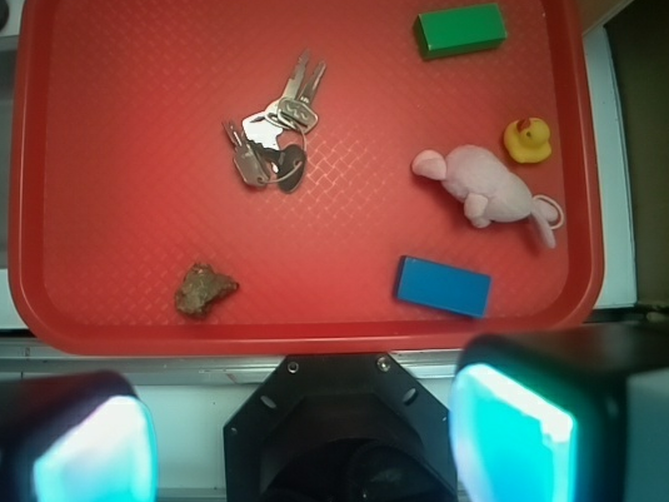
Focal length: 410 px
Input: Estimate the camera's range to the point at column 85, row 5. Answer in cm. Digits only.
Output: 28.4
Input: The point at column 140, row 366 — depth (cm)? Digits only.
Output: 28.1
Input: How far away does the tray located at column 115, row 94 sit from the point where this was shot (cm)? Digits only.
Output: 28.4
Input: I'd like the distance from the camera to the green block located at column 459, row 33. Answer in cm. Digits only.
Output: 29.5
Input: dist the green block located at column 459, row 33 to the point at column 85, row 5 (cm)? Digits only.
Output: 27.9
